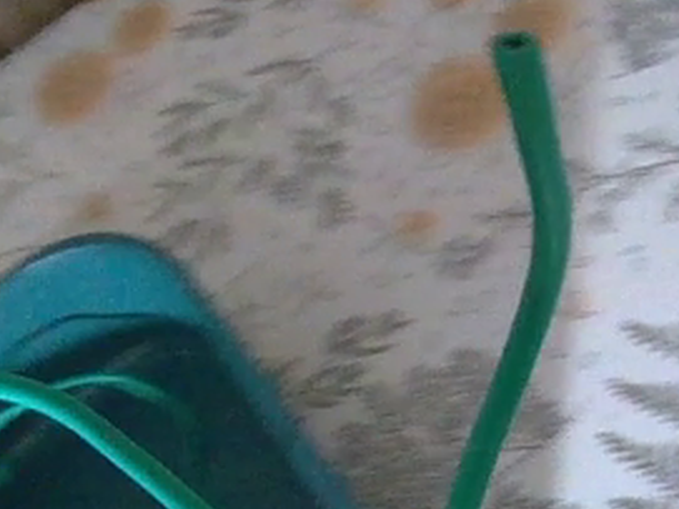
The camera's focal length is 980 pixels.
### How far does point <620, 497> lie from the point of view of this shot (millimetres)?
289

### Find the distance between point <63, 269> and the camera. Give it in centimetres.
32.3

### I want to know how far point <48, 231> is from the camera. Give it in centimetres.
41.7

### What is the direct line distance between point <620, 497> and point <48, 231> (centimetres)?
25.7

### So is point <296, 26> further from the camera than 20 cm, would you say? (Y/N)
Y

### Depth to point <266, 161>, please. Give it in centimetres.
39.3

